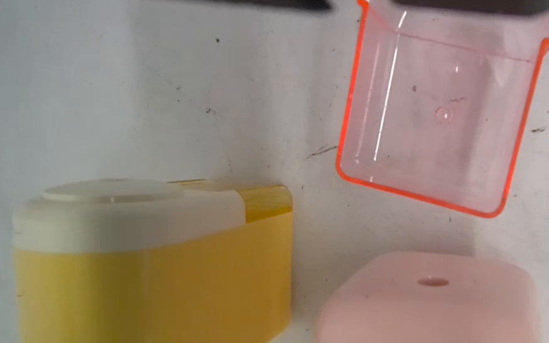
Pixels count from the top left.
How far from the camera would you say the yellow-and-white plastic pencil sharpener at pixel [144, 304] is in mm? Answer in a sentence.
From the viewpoint of this photo, the yellow-and-white plastic pencil sharpener at pixel [144, 304] is 130 millimetres away.
Okay, the spot at pixel [396, 340] versus the spot at pixel [404, 103]: which one's closer to the camera? Answer in a sentence.
From the camera's viewpoint, the closer of the spot at pixel [396, 340] and the spot at pixel [404, 103] is the spot at pixel [396, 340].
What's the camera depth reading for the spot at pixel [97, 91] in mm? Answer in a sentence.
The depth of the spot at pixel [97, 91] is 224 millimetres.
The spot at pixel [105, 263] is how far from the yellow-and-white plastic pencil sharpener at pixel [144, 304] in mm? Answer in a sentence.
The segment joining the yellow-and-white plastic pencil sharpener at pixel [144, 304] and the spot at pixel [105, 263] has a length of 15 millimetres.
the depth at the spot at pixel [105, 263] in mm? Answer in a sentence.
The camera sees the spot at pixel [105, 263] at a depth of 124 millimetres.
Camera-to-spot at pixel [345, 54] range in mm? Answer in a sentence.
From the look of it, the spot at pixel [345, 54] is 164 millimetres from the camera.
